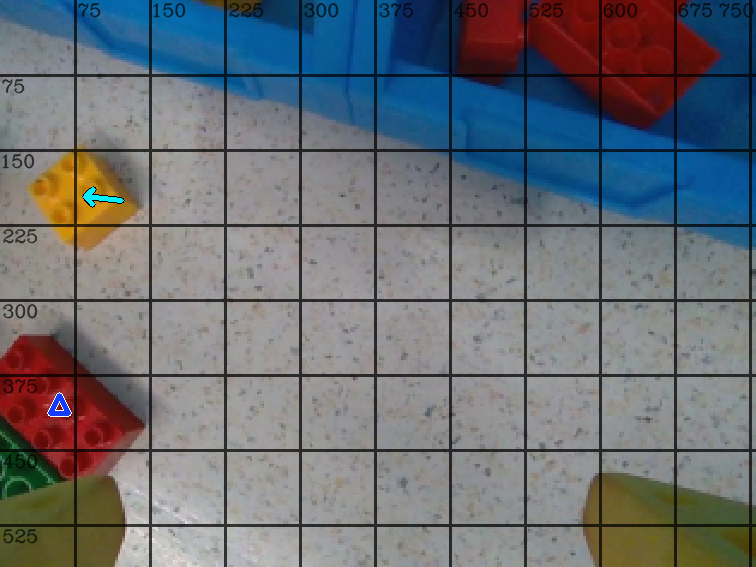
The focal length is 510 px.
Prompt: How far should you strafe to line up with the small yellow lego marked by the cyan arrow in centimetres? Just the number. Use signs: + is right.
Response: -11.2

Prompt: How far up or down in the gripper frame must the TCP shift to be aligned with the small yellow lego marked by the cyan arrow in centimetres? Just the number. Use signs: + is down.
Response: -2.2

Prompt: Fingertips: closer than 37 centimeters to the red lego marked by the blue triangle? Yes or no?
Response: yes

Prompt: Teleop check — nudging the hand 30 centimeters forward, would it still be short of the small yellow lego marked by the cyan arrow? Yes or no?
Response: no

